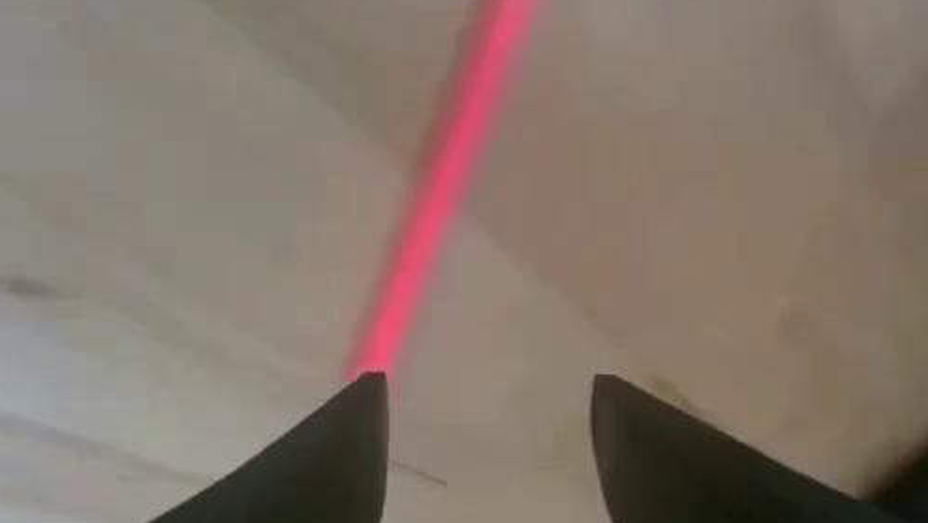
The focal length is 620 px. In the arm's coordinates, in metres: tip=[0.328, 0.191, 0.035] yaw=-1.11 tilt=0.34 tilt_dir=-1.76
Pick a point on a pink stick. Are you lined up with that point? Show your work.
Pink stick: pixel (448, 168)
Where the gripper would land: (433, 277)
Error right in the image ≈ 0.003 m
Error up in the image ≈ 0.026 m
Image right, in the arm's axes = (cos(yaw), sin(yaw)) = (cos(-1.11), sin(-1.11)) = (0.445, -0.896)
Image up, in the arm's axes = (-sin(yaw), cos(yaw)) = (0.896, 0.445)
Move = error right * image right + error up * image up = 0.003 * (0.445, -0.896) + 0.026 * (0.896, 0.445) = (0.025, 0.009) m
New position = tip + move = (0.328, 0.191) + (0.025, 0.009) = (0.353, 0.200) m
Distance to move = sqrt(0.025^2 + 0.009^2) = 0.027 m
Lined up (within 0.02 m)? 0.027 >= 0.02, so no
